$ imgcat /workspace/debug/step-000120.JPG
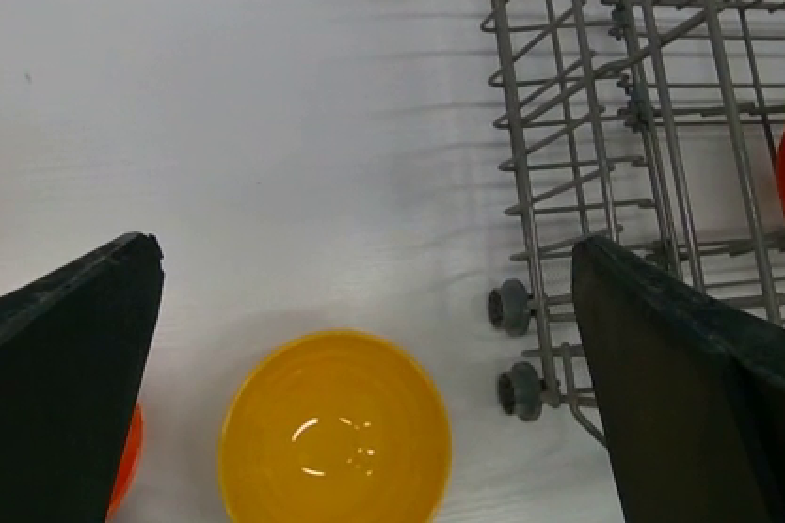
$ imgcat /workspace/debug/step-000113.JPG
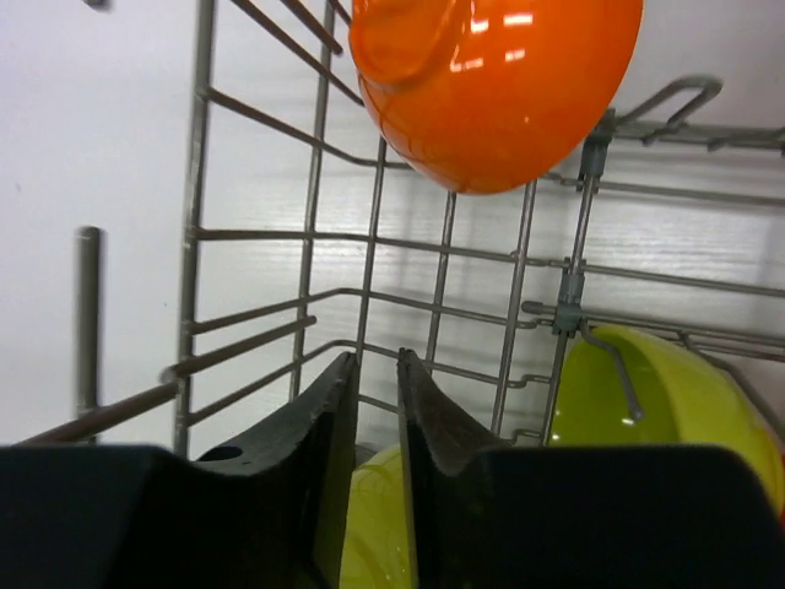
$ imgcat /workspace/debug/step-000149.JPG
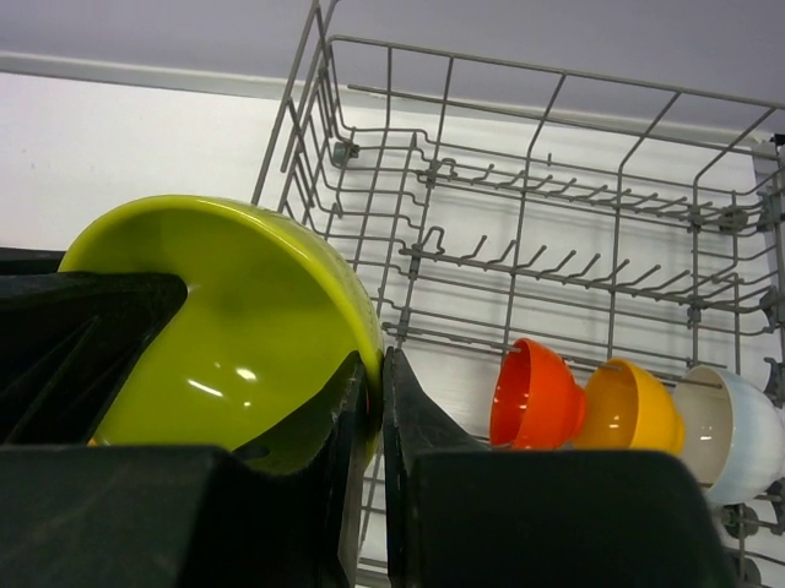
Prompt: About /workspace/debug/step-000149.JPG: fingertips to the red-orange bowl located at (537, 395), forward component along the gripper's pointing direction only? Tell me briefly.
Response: 10.2 cm from the fingertips.

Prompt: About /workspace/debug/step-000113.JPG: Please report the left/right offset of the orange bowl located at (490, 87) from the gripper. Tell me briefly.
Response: 3.7 cm right, roughly.

